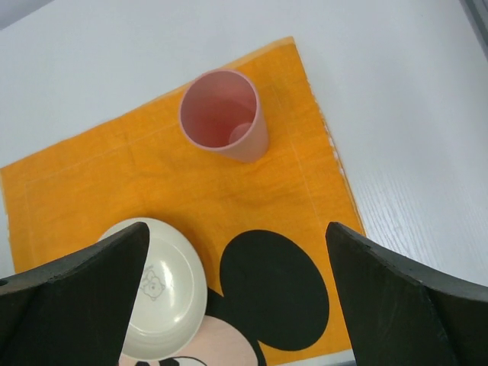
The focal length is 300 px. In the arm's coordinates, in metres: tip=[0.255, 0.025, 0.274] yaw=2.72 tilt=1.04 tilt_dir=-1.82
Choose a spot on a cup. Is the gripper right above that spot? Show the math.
Cup: pixel (223, 121)
Going straight down, the gripper lands at: (292, 227)
Gap right in the image ≈ -0.085 m
Gap up in the image ≈ 0.137 m
Image right, in the arm's axes = (cos(yaw), sin(yaw)) = (cos(2.72), sin(2.72)) = (-0.912, 0.409)
Image up, in the arm's axes = (-sin(yaw), cos(yaw)) = (-0.409, -0.912)
Move = gap right × image right + gap up × image up = -0.085 × (-0.912, 0.409) + 0.137 × (-0.409, -0.912) = (0.021, -0.160) m
Goal = tip + move = (0.255, 0.025) + (0.021, -0.160) = (0.276, -0.135) m
Distance to move = √(0.021² + (-0.160)²) = 0.161 m
Lined up (within 0.02 m)? 0.161 ≥ 0.02, so no
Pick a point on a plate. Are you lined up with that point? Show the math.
Plate: pixel (168, 312)
Going straight down, the gripper lands at: (292, 227)
Gap right in the image ≈ -0.178 m
Gap up in the image ≈ -0.123 m
Image right, in the arm's axes = (cos(yaw), sin(yaw)) = (cos(2.72), sin(2.72)) = (-0.912, 0.409)
Image up, in the arm's axes = (-sin(yaw), cos(yaw)) = (-0.409, -0.912)
Move = gap right × image right + gap up × image up = -0.178 × (-0.912, 0.409) + (-0.123) × (-0.409, -0.912) = (0.213, 0.039) m
Goal = tip + move = (0.255, 0.025) + (0.213, 0.039) = (0.468, 0.064) m
Distance to move = √(0.213² + 0.039²) = 0.217 m
Lined up (within 0.02 m)? 0.217 ≥ 0.02, so no
